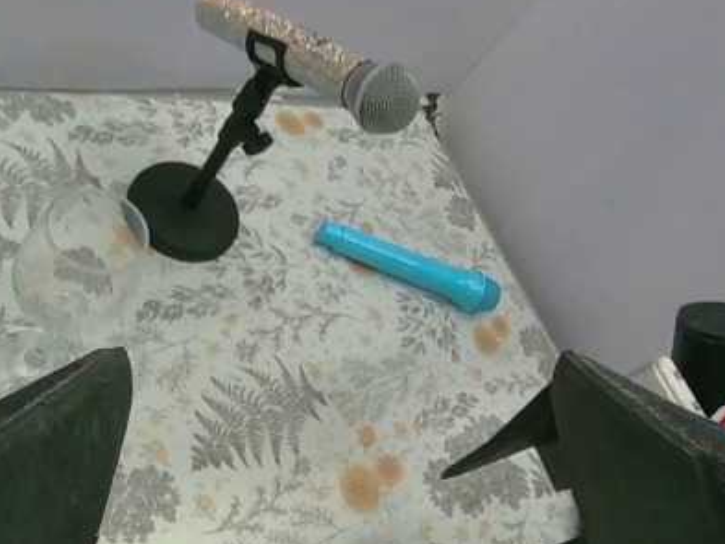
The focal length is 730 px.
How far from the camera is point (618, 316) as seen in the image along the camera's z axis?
0.92m

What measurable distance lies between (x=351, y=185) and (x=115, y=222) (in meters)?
0.32

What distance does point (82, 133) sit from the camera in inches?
28.12

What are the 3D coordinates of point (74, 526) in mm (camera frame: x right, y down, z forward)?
(-48, 42, 119)

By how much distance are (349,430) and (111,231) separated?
292mm

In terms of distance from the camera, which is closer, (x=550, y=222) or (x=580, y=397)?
(x=580, y=397)

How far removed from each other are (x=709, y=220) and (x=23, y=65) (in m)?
0.75

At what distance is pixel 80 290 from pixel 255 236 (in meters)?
0.21

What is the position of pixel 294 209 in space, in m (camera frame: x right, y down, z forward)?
(-0.077, -0.071, 0.821)

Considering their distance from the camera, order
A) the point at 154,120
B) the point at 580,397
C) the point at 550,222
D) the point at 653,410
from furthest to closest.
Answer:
the point at 550,222 > the point at 154,120 > the point at 580,397 > the point at 653,410

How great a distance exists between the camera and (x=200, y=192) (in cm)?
69.9

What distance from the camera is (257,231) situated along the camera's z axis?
773mm

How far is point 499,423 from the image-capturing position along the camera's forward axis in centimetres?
81.7

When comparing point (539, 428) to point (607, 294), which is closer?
point (539, 428)

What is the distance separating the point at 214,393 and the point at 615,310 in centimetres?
53.1

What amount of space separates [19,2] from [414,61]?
530 mm

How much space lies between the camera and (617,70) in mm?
899

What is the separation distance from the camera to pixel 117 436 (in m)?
0.14

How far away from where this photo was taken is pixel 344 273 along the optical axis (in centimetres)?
80.7

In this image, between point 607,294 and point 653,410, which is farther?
point 607,294

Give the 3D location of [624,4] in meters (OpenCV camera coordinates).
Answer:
(0.321, -0.327, 0.890)

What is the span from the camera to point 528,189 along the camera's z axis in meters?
1.01

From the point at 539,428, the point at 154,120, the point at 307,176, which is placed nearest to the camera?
the point at 539,428
